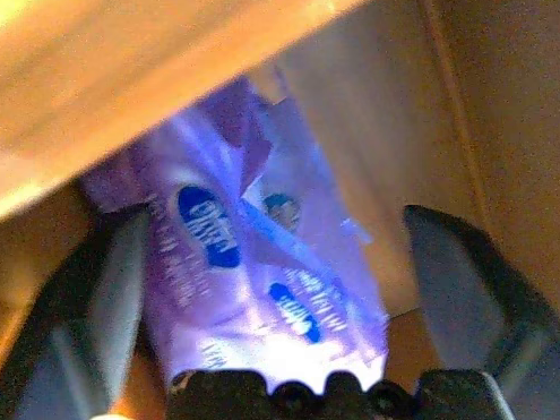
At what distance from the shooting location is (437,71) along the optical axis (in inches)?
7.89

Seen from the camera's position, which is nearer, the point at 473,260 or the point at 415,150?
the point at 473,260

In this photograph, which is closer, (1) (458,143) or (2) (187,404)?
(2) (187,404)

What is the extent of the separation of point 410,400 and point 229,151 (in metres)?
0.083

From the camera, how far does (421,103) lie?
212 mm

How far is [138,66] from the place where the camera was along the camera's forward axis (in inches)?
2.42

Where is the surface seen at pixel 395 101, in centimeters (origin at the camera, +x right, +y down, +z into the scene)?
(5.4, -5.1, 21.0)

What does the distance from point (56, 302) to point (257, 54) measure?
0.174ft

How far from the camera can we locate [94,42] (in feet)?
0.191

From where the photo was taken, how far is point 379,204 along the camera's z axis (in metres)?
0.251

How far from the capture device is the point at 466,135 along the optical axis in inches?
8.63

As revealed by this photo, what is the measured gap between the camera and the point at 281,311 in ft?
0.418

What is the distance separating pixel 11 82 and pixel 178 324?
75 mm

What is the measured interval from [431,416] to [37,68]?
0.244ft

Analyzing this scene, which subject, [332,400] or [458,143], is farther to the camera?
[458,143]

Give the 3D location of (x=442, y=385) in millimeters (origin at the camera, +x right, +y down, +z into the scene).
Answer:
(24, 26, 67)

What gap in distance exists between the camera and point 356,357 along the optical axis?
0.136 metres

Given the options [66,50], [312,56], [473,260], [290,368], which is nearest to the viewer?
[66,50]

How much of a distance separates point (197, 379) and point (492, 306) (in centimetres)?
5.2

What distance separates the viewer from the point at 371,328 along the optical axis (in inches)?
5.88

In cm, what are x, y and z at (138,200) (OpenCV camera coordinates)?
(-3.8, -0.2, 11.8)

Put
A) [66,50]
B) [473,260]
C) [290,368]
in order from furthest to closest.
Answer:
1. [290,368]
2. [473,260]
3. [66,50]

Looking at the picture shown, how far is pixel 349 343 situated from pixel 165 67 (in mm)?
102
